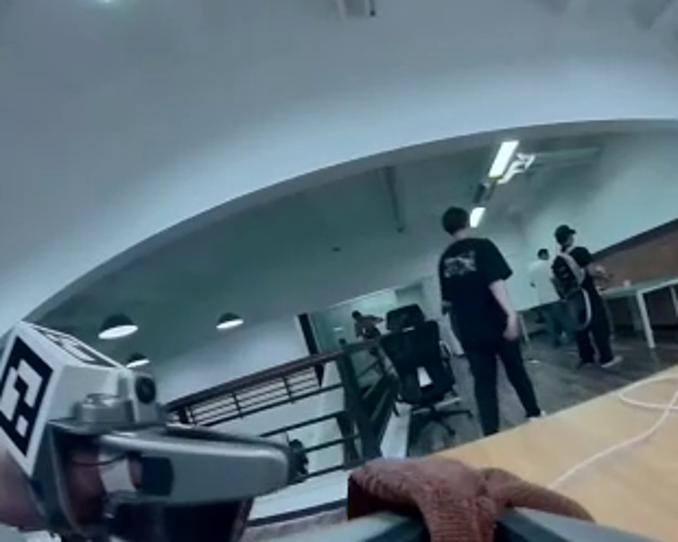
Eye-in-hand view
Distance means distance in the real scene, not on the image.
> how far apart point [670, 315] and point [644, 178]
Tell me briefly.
roughly 1.78 metres
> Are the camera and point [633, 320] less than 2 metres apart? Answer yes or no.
no
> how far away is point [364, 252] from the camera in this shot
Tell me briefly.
Looks like 5.08 metres.
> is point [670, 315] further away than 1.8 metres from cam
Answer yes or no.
yes
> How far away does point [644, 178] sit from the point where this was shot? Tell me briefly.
Around 2.81 metres.
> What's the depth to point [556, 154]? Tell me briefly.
About 3.68 metres from the camera.
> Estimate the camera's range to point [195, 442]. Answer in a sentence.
It's roughly 0.17 metres from the lens.
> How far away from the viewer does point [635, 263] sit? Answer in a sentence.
The depth is 3.20 metres.
